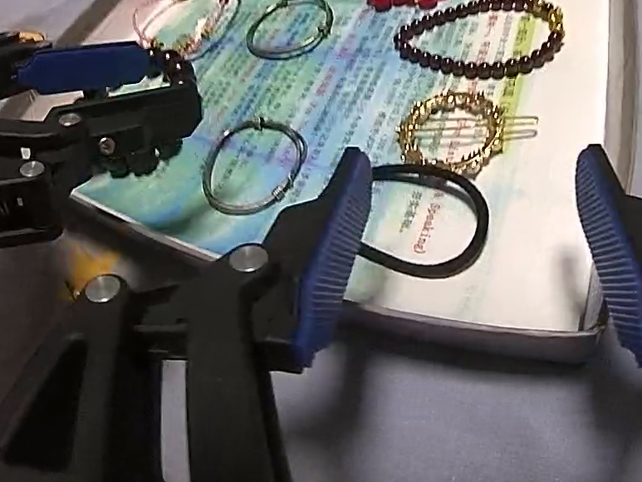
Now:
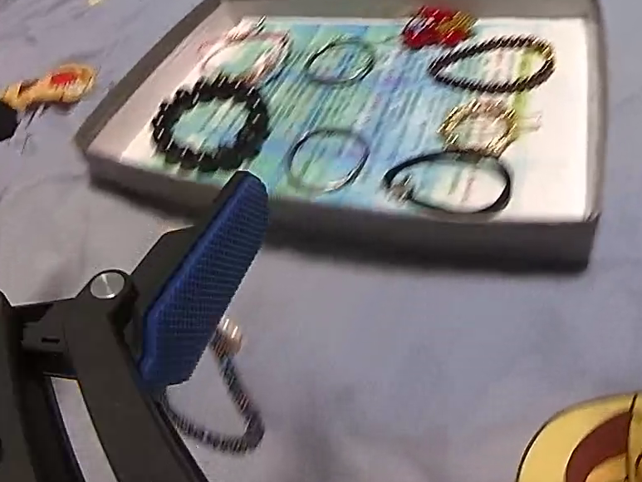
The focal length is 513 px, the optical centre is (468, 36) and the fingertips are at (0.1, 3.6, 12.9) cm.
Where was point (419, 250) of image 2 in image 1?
[352, 329]
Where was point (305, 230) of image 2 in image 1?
[206, 273]
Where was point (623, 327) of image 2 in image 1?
[628, 464]
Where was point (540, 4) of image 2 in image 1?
out of view
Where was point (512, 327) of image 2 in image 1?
[473, 454]
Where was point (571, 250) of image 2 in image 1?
[561, 356]
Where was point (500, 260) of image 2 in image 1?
[463, 354]
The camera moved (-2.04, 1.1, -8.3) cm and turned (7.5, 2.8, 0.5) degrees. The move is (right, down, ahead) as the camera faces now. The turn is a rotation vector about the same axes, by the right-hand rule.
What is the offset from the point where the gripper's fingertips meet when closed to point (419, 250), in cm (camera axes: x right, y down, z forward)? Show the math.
Match in image 1: (352, 329)
Lens distortion: too large to triangulate
Estimated depth ≈ 20.0 cm
Right of the camera ≈ -2.1 cm
Down from the camera ≈ 9.0 cm
Offset = (right, down, depth) - fingertips = (-2.1, 9.0, 20.0) - (0.1, 3.6, 12.9) = (-2.2, 5.4, 7.1) cm
If I closed now, would that point be between the fingertips? no
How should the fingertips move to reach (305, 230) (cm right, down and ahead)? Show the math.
Match in image 1: (206, 273)
Lens distortion: too large to triangulate
Estimated depth ≈ 21.0 cm
Right of the camera ≈ -7.3 cm
Down from the camera ≈ 8.7 cm
Offset = (right, down, depth) - fingertips = (-7.3, 8.7, 21.0) - (0.1, 3.6, 12.9) = (-7.4, 5.1, 8.1) cm
If I closed now, would that point be between the fingertips? no
